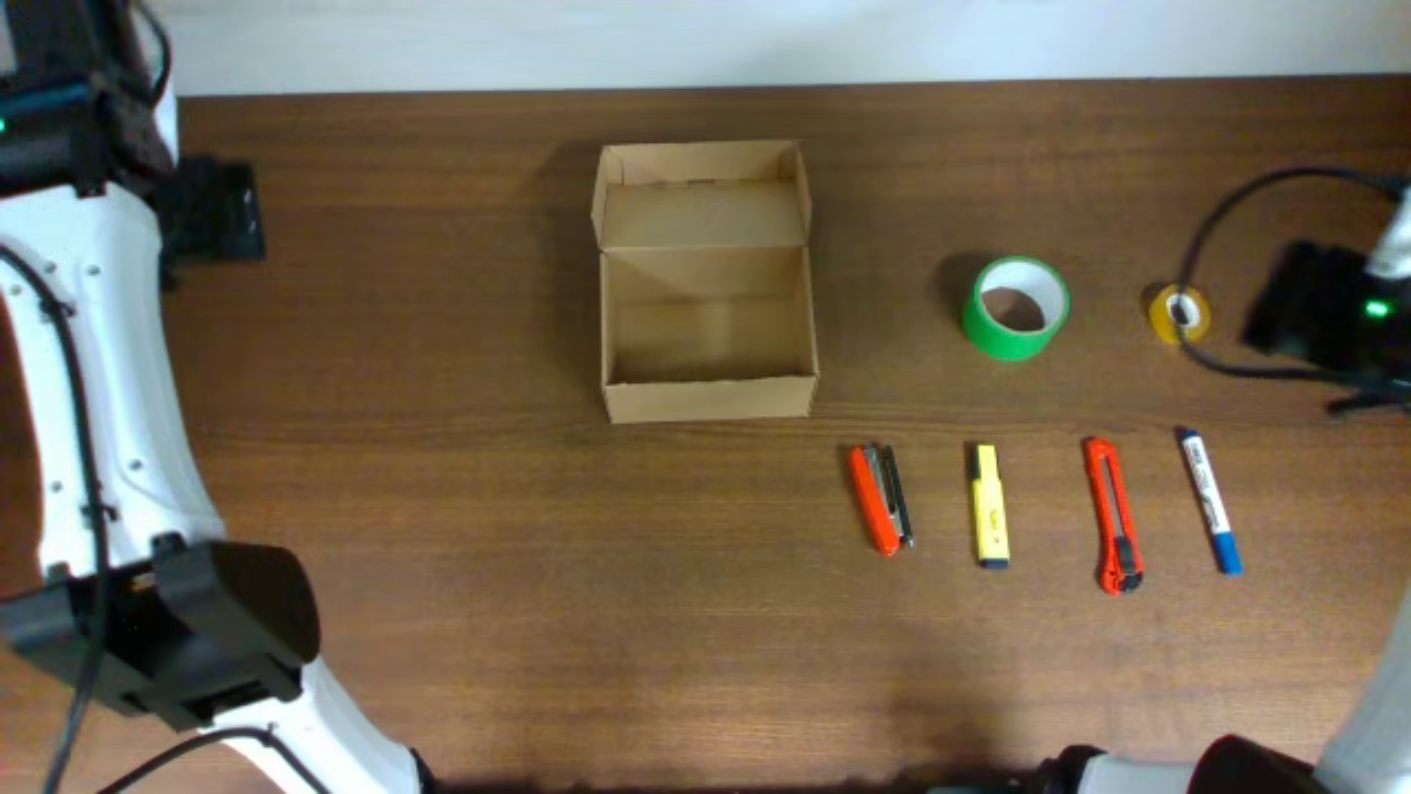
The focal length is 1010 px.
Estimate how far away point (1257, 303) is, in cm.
58.6
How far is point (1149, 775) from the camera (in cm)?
60.1
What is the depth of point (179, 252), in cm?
64.4
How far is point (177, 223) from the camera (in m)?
0.62
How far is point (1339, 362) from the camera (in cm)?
55.9
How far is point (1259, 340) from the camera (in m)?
0.59
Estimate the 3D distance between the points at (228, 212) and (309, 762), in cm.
34.9
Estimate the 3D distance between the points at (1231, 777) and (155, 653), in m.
0.51
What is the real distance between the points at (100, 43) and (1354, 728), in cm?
68.7
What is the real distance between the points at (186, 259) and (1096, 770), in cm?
68.5
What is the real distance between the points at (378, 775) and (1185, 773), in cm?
47.9
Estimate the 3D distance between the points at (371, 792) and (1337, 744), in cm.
52.3
